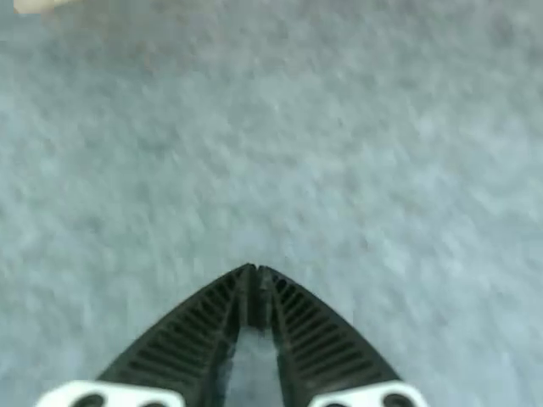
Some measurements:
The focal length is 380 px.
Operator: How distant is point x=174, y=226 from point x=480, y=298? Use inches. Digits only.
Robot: 3.9
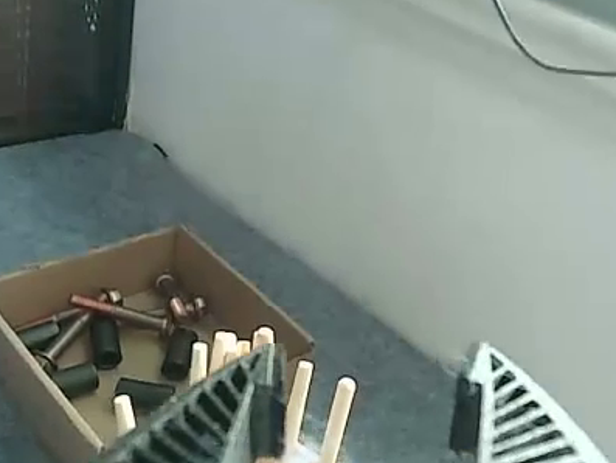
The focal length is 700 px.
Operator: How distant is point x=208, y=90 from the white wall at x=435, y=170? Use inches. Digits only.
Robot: 9.7
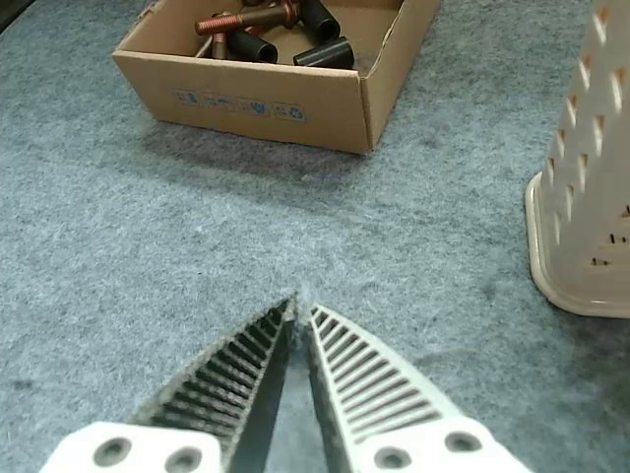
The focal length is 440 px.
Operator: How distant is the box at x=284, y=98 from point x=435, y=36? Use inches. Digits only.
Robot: 4.8
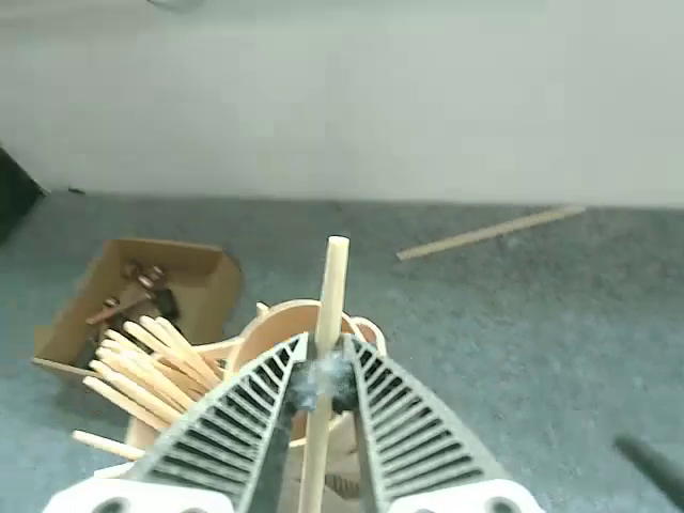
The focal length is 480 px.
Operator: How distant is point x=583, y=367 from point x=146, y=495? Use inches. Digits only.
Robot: 14.9
